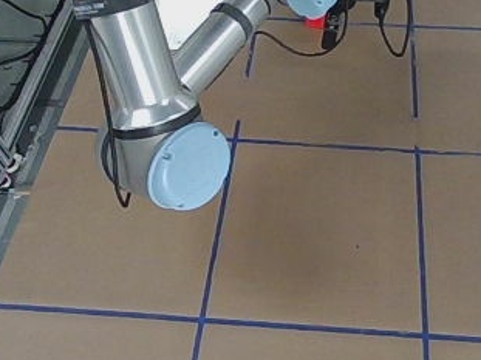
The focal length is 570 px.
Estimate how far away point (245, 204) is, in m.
1.161
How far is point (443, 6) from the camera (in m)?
1.512
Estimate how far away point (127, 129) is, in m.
0.696
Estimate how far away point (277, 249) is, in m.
1.106
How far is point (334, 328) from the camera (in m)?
1.014
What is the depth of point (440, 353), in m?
0.990
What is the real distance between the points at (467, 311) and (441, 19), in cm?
78.5
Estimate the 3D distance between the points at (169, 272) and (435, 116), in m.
0.670
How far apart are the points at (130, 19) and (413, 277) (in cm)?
68.9
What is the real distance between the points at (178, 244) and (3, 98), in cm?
156.8
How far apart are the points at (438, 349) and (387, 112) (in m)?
0.542
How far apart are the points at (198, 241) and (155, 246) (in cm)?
8.3
